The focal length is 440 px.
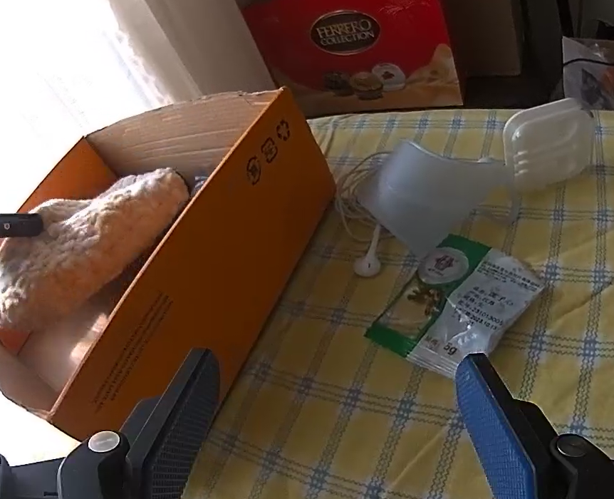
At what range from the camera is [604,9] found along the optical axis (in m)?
0.68

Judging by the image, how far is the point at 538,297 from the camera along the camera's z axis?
0.21 m

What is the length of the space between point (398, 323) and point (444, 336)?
0.100ft

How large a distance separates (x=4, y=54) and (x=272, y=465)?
52.6 cm

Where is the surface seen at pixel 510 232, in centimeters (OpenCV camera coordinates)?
(12.3, -1.0, 24.6)

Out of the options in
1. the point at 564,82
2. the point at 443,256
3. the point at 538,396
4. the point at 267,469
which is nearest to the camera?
the point at 538,396

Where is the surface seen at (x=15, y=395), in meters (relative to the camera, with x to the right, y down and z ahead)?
(-0.157, 0.078, 0.186)

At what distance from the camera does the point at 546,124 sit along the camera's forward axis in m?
0.22

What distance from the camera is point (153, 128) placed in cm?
38.3

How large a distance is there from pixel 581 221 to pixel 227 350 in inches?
8.82

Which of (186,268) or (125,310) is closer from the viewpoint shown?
(125,310)

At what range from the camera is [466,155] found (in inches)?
11.99

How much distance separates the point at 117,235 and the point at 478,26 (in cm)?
61.3

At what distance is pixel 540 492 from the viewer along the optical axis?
0.06 metres

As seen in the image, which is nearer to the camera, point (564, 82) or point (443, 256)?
point (443, 256)

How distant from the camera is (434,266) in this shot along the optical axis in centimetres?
24.5

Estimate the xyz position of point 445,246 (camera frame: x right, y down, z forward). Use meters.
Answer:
(0.083, -0.002, 0.252)

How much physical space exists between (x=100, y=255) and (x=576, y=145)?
0.34 metres

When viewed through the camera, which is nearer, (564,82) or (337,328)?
(337,328)

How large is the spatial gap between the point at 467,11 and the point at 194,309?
2.067ft

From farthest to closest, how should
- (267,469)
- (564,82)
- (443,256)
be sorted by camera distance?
(564,82), (443,256), (267,469)

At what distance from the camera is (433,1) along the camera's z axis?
51.7cm

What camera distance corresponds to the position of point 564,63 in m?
0.51
